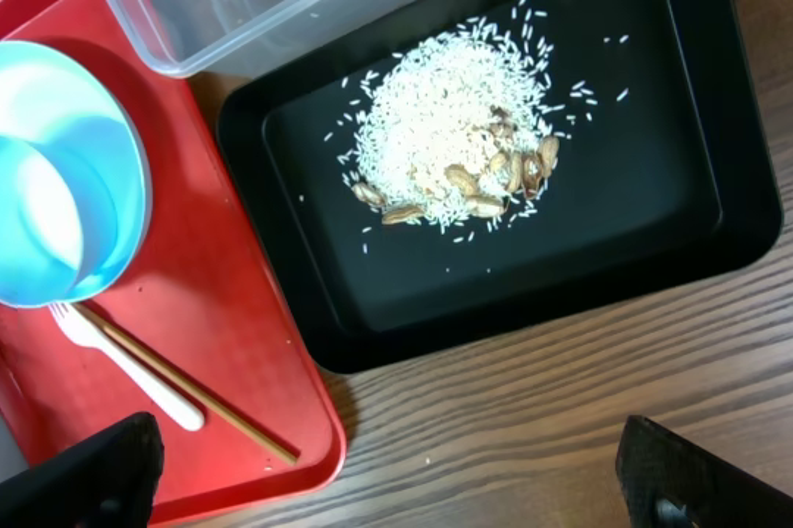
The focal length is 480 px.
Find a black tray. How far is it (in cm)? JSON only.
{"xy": [660, 217], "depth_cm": 27.7}
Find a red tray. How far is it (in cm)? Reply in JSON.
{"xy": [196, 299], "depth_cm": 35.6}
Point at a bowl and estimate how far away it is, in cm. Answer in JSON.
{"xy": [22, 203], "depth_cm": 36.4}
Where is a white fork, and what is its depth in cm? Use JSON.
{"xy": [78, 329], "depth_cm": 37.1}
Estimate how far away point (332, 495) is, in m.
0.373
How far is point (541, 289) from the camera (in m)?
0.300
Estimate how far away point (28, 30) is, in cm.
33.2
